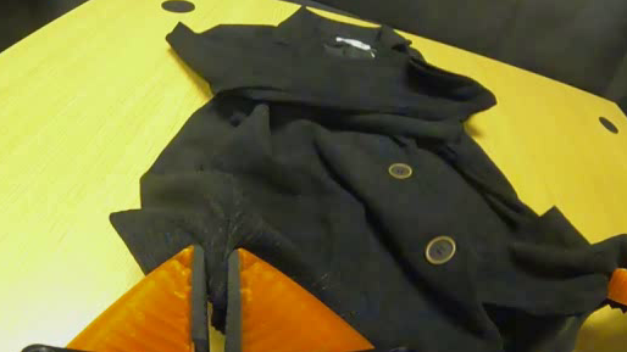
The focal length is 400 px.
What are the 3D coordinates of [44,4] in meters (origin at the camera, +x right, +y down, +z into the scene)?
(-0.662, -0.464, 0.697)

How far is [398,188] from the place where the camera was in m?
0.299

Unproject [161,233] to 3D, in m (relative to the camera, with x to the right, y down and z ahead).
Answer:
(-0.076, 0.036, 0.188)

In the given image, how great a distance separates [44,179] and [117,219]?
0.090 meters

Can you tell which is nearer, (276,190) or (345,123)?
(276,190)

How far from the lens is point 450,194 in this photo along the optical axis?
0.322m

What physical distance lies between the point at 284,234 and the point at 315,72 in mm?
202

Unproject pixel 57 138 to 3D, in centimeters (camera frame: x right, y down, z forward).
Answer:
(-20.1, -2.6, 25.8)

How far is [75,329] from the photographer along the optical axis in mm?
174

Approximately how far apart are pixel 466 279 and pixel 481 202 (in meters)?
0.109

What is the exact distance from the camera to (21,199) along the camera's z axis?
213 millimetres

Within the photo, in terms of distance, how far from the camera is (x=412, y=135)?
0.351 meters

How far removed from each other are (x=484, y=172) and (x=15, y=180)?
391mm

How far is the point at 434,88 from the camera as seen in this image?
39.4 cm

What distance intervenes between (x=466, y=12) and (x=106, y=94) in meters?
0.711

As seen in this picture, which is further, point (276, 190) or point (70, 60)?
point (70, 60)

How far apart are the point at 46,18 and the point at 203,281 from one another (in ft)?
3.266

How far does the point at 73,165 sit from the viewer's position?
0.816 feet

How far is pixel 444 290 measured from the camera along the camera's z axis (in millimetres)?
241

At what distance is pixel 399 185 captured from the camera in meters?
0.303

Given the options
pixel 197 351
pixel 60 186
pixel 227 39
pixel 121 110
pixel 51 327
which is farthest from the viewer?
pixel 227 39

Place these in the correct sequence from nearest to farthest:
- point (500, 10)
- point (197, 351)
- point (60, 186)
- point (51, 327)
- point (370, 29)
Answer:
point (197, 351) → point (51, 327) → point (60, 186) → point (370, 29) → point (500, 10)

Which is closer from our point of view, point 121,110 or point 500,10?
point 121,110
